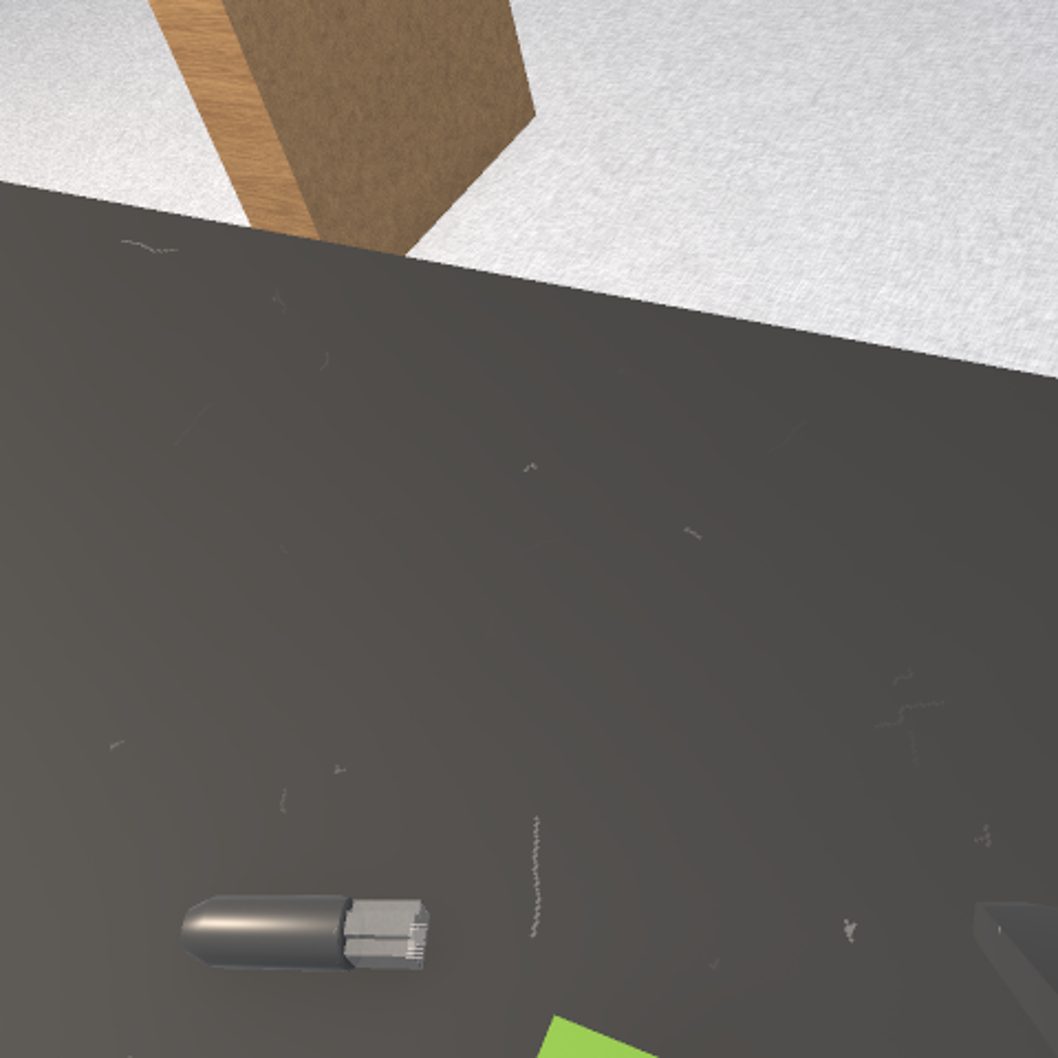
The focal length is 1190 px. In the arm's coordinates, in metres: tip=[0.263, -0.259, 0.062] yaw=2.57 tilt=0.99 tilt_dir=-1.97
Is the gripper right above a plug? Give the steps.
Plug: at (305, 933)
Going straight down, the gripper lands: below the image
Error right in the image: about -0.059 m
Error up in the image: about 0.045 m
Image right, in the arm's axes = (cos(yaw), sin(yaw)) = (cos(2.57), sin(2.57)) = (-0.841, 0.541)
Image up, in the arm's axes = (-sin(yaw), cos(yaw)) = (-0.541, -0.841)
Move = error right * image right + error up * image up = -0.059 * (-0.841, 0.541) + 0.045 * (-0.541, -0.841) = (0.025, -0.070) m
New position = tip + move = (0.263, -0.259) + (0.025, -0.070) = (0.288, -0.329) m
Length of the move = sqrt(0.025^2 + (-0.070)^2) = 0.074 m
Lined up (within 0.02 m)? 0.074 >= 0.02, so no
